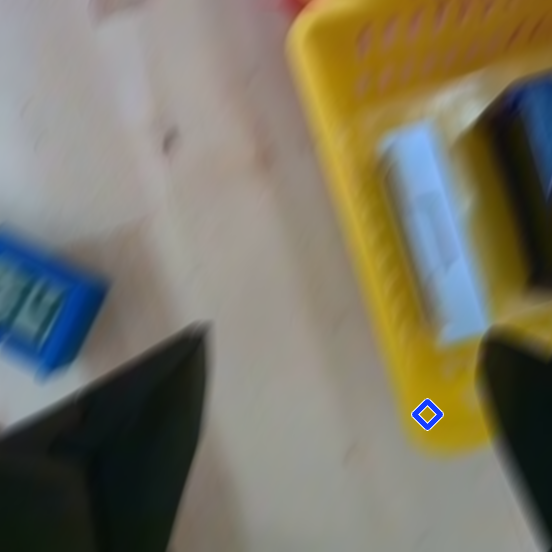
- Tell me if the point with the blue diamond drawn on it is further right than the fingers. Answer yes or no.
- Yes
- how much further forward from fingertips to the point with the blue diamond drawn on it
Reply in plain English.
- That'd be 0.014 m.
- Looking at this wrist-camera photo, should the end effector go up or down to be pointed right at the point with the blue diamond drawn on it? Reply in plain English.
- Go down to aim at the point with the blue diamond drawn on it.
